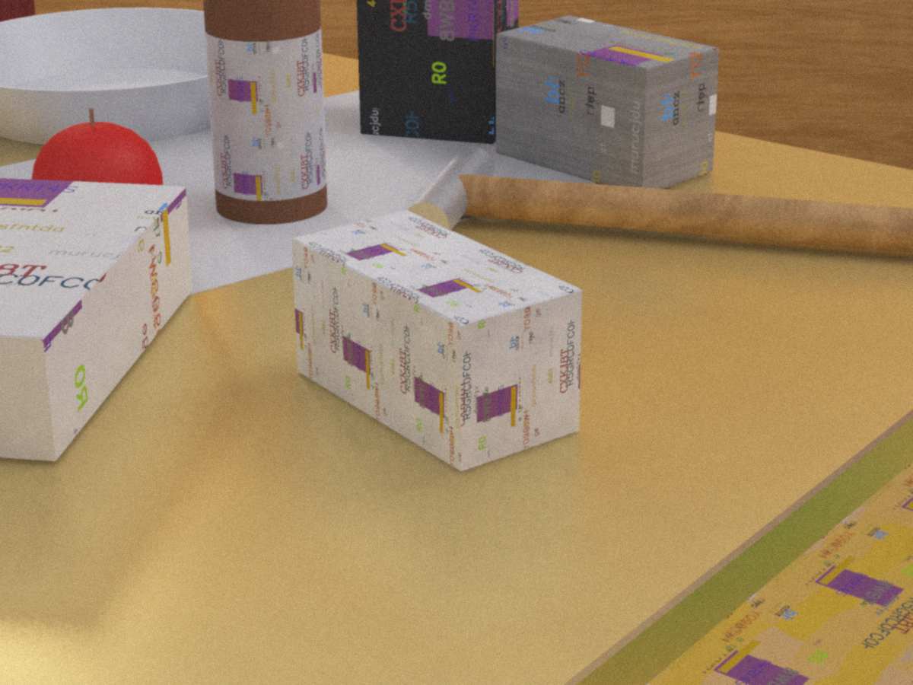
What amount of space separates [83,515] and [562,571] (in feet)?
0.663

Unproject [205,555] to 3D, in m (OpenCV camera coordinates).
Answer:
(-0.100, 0.085, 0.724)

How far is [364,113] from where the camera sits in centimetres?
124.3

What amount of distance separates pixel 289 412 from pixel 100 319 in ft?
0.320

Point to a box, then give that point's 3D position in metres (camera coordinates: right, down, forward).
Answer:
(438,336), at (-0.008, -0.002, 0.776)

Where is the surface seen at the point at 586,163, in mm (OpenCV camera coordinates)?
(82, -113, 1150)

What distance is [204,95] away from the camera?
123.1 centimetres

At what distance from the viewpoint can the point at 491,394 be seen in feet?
2.572

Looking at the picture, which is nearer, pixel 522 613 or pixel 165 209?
pixel 522 613

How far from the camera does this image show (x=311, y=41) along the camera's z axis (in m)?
1.055

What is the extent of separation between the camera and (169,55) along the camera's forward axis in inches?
55.00

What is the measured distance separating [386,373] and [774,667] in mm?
1436

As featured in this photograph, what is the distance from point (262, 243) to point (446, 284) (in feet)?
0.899

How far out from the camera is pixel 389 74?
122.7cm

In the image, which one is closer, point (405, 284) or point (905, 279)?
point (405, 284)

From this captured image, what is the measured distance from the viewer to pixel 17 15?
65.73 inches

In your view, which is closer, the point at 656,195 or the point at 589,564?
the point at 589,564

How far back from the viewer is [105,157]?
1013 mm
